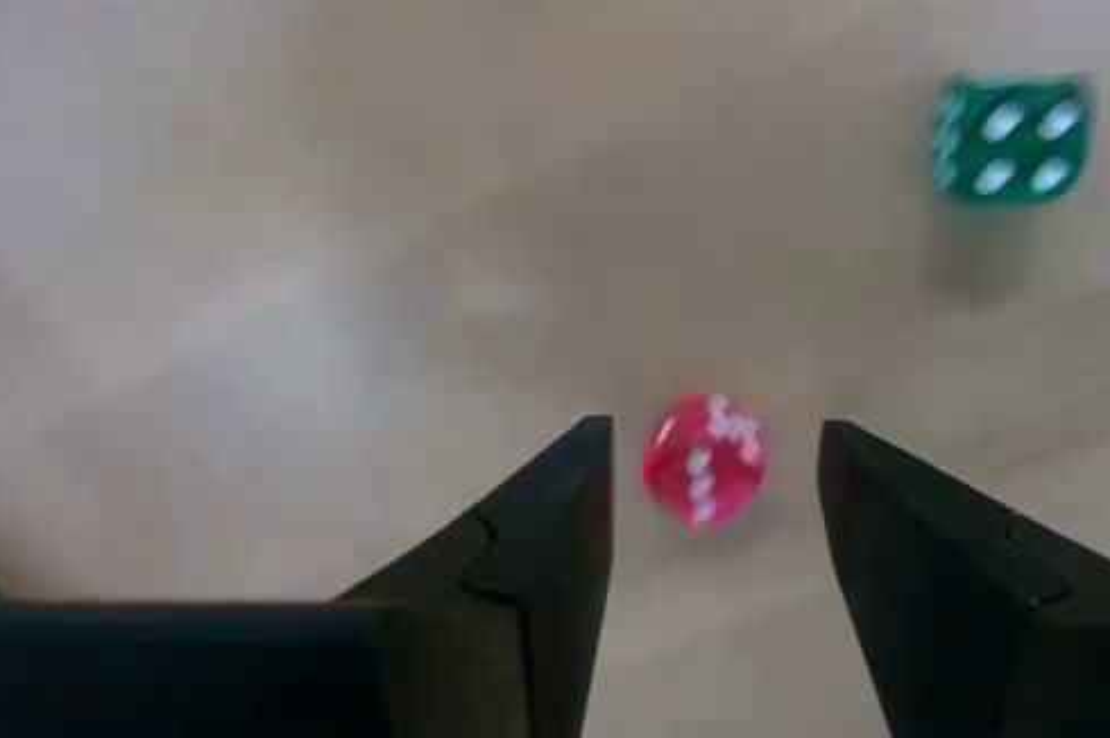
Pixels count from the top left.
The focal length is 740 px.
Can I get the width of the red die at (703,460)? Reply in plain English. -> In reality, the red die at (703,460) is 1.7 cm wide.
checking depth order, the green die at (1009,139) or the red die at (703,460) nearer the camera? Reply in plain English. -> Measured from the camera, the closer of the green die at (1009,139) and the red die at (703,460) is the green die.
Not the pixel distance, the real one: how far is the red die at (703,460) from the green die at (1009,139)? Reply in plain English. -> Straight-line distance, the red die at (703,460) to the green die at (1009,139): 5.5 cm.
